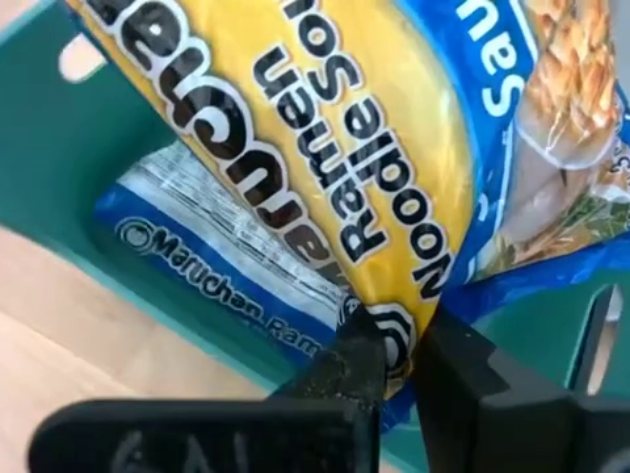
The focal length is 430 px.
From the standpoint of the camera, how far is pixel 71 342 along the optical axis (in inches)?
6.58

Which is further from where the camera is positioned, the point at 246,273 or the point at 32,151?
the point at 246,273

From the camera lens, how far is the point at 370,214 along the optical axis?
82mm

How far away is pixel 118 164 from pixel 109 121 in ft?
0.064

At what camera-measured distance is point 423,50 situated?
7.8 cm

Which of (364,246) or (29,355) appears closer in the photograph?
(364,246)

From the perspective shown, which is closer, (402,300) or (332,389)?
(332,389)

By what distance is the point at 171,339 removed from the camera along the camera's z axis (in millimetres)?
173

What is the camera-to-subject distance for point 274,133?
0.079 meters

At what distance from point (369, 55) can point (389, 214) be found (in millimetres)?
30

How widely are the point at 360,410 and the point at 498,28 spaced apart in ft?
0.250

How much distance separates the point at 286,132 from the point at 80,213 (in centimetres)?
11.3

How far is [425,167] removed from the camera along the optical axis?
80 millimetres

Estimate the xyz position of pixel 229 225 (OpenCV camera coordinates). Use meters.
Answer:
(-0.031, -0.004, 0.159)

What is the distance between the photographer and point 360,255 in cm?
8.3

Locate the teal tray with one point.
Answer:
(5, 172)

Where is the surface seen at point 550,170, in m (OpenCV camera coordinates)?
(0.050, -0.014, 0.087)

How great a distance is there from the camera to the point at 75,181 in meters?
0.157
